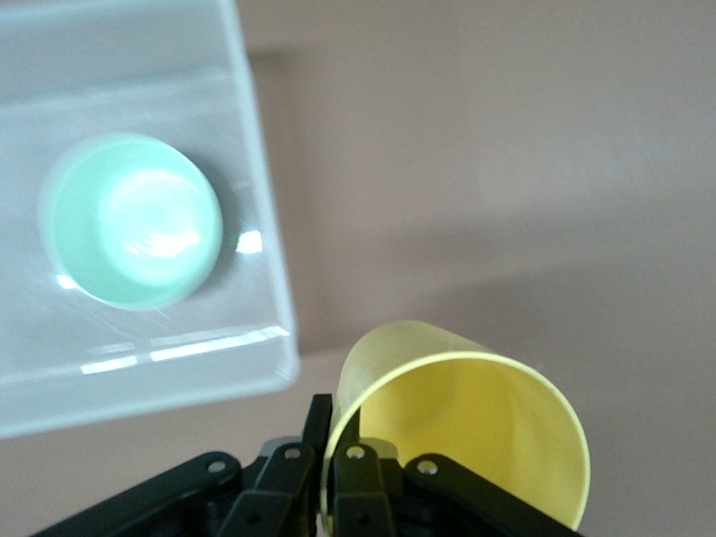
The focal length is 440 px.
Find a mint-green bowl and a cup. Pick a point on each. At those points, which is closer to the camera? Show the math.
Mint-green bowl: pixel (131, 219), depth ~ 34.2 cm
Cup: pixel (469, 432), depth ~ 19.8 cm
Comparison: 19.8 < 34.2
Closer: cup
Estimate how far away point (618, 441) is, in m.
0.375
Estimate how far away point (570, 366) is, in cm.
36.9
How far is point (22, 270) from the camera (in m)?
0.340
